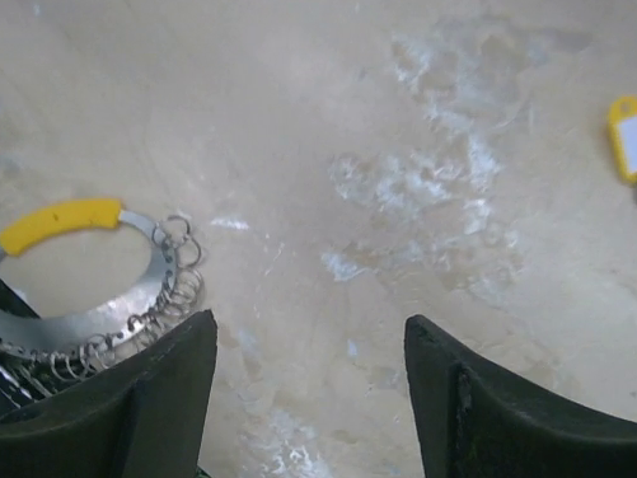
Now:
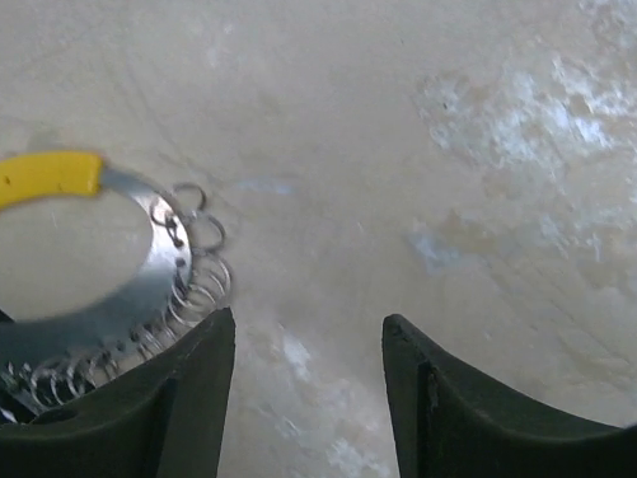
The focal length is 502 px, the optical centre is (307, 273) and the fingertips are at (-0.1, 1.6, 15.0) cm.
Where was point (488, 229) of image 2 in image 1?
[376, 251]
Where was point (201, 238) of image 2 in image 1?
[184, 257]
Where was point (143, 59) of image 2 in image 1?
[155, 143]
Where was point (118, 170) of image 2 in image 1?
[133, 211]
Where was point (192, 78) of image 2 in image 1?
[186, 155]
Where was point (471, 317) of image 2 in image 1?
[368, 311]
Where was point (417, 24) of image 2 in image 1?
[327, 126]
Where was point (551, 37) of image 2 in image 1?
[407, 135]
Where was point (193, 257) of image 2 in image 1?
[178, 269]
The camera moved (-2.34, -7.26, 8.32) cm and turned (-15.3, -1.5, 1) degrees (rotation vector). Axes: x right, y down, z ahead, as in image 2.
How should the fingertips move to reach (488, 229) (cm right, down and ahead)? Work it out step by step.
Match in image 1: (376, 251)
Lens distortion: small
With the camera's turn undone = (376, 251) rotated by (15.3, 1.5, -1) degrees = (392, 110)
Disparity in y = 110 - 229 = -119 px
Pixels from centre = 110 - 273 = -163 px
Depth = (focal length · move down - pixels from centre · move ahead) / disparity = (502 · (-7.26) - (-163) · 8.32) / (-119) = (-3644.52 - (-1356.16)) / (-119) = -2288.36 / (-119) = 19.2 cm
Right of the camera = (x - centre x) · depth / focal length = (488 - 307) · 19.2 / 502 = 6.9 cm
Down from the camera = (y - centre y) · depth / focal length = (229 - 273) · 19.2 / 502 = -1.7 cm
From the fingertips = (right, down, depth) - fingertips = (6.9, -1.7, 19.2) - (-0.1, 1.6, 15.0) = (7.0, -3.3, 4.2) cm
If I closed now, would that point be between the fingertips? no
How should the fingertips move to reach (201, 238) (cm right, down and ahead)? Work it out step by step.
Match in image 1: (184, 257)
Lens distortion: small
With the camera's turn undone = (184, 257) rotated by (15.3, 1.5, -1) degrees = (191, 121)
Disparity in y = 121 - 238 = -117 px
Pixels from centre = 121 - 273 = -152 px
Depth = (focal length · move down - pixels from centre · move ahead) / disparity = (502 · (-7.26) - (-152) · 8.32) / (-117) = (-3644.52 - (-1264.64)) / (-117) = -2379.88 / (-117) = 20.3 cm
Right of the camera = (x - centre x) · depth / focal length = (201 - 307) · 20.3 / 502 = -4.3 cm
Down from the camera = (y - centre y) · depth / focal length = (238 - 273) · 20.3 / 502 = -1.4 cm
From the fingertips = (right, down, depth) - fingertips = (-4.3, -1.4, 20.3) - (-0.1, 1.6, 15.0) = (-4.2, -3.0, 5.3) cm
If I closed now, would that point be between the fingertips? no
